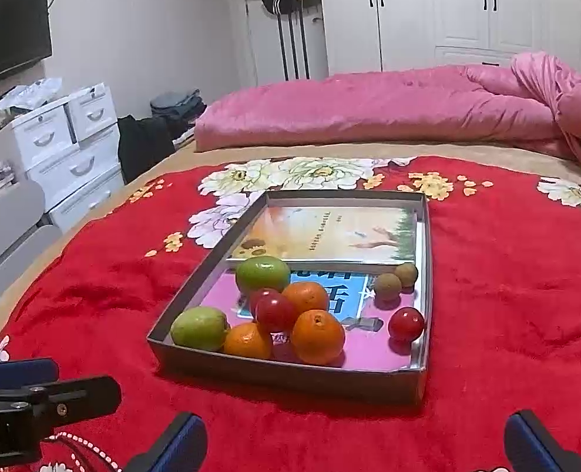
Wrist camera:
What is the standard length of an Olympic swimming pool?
50 metres
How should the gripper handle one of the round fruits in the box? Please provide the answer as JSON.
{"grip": "gentle", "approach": "from above", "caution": "avoid squeezing or bruising the fruit"}
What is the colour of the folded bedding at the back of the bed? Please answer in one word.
Pink
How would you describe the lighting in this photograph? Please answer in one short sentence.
The room is evenly lit, and the objects are clearly visible.
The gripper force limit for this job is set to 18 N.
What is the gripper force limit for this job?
18 N
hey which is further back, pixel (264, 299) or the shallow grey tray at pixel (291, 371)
Pixel (264, 299)
